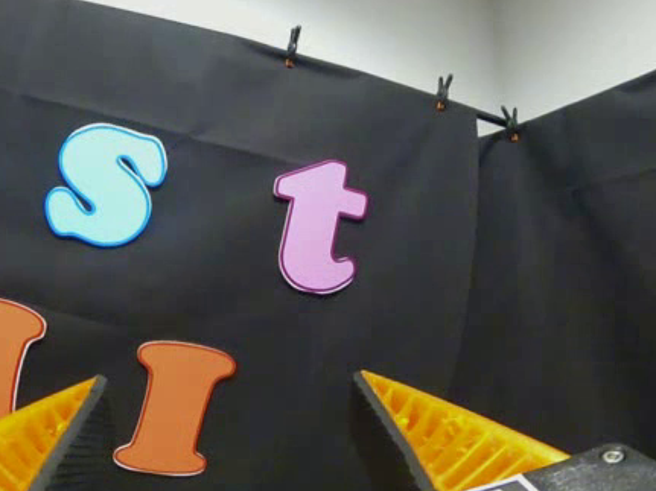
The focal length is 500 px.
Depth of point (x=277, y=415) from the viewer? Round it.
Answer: 78 centimetres
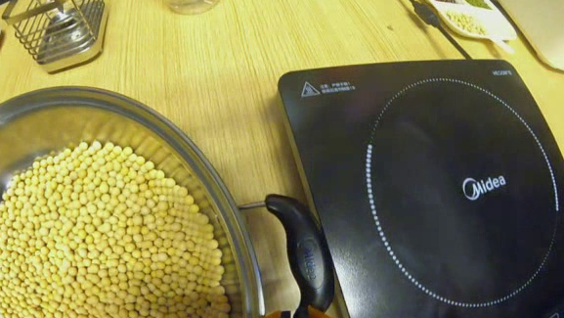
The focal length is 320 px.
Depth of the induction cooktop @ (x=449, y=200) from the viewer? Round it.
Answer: 16 centimetres
